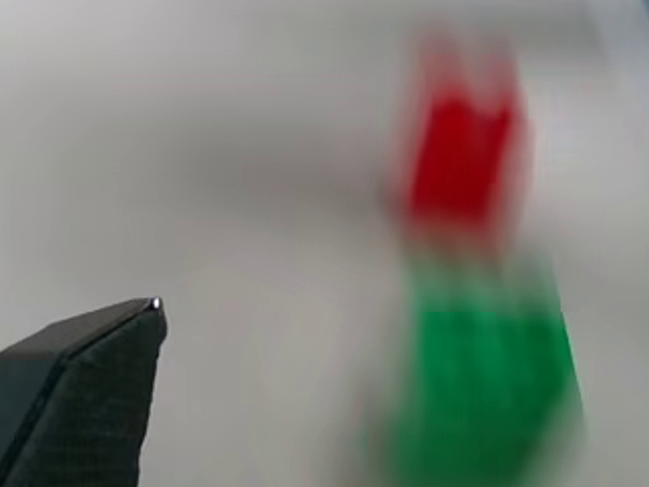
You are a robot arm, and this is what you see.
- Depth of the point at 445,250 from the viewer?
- 228mm
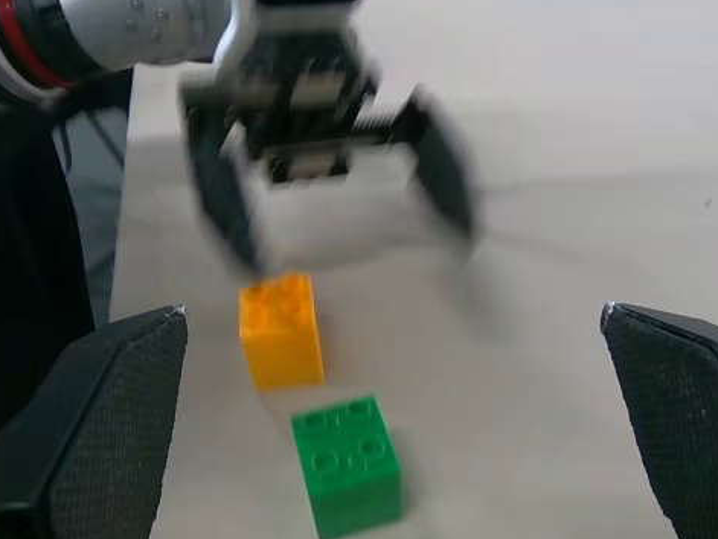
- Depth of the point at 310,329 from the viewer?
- 237mm
